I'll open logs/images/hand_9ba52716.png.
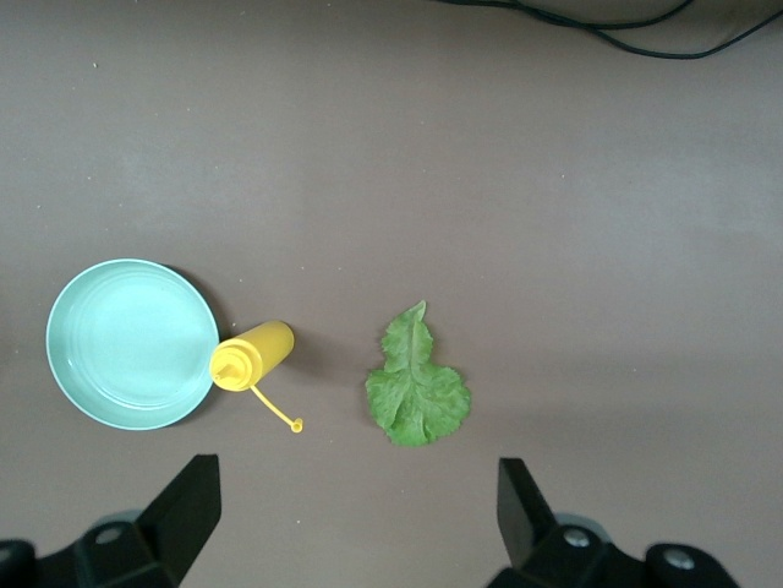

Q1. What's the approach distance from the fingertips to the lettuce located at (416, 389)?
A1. 38.0 centimetres

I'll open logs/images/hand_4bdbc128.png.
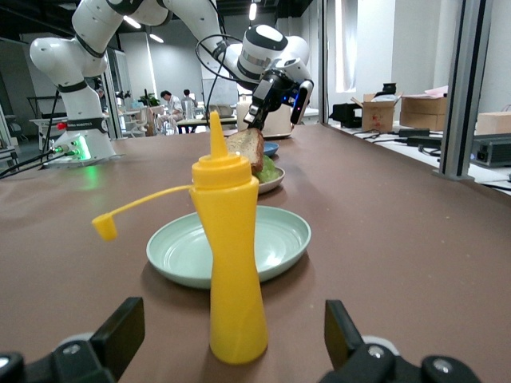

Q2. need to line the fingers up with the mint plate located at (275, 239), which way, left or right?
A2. right

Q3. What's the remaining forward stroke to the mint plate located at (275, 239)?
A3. 23.3 centimetres

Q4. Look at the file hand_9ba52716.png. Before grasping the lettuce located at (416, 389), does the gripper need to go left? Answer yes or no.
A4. no

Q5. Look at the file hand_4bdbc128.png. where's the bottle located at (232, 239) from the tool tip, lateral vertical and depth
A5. left by 0.4 centimetres; up by 2.8 centimetres; forward by 2.8 centimetres

